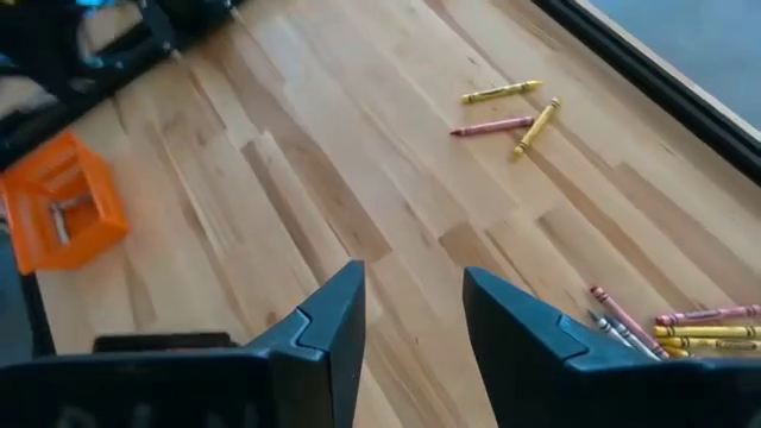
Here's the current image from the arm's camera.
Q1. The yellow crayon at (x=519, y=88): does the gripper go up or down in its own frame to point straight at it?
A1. up

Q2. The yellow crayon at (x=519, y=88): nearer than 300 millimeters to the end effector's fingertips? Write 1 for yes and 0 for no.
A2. 0

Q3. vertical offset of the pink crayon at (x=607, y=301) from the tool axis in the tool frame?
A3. down: 14.7 centimeters

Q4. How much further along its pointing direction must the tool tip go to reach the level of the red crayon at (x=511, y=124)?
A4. ~34.5 centimeters

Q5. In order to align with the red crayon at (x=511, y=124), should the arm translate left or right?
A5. right

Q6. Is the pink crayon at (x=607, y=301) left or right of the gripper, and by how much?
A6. right: 19.5 centimeters

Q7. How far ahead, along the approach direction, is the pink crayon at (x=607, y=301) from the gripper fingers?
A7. ~21.4 centimeters

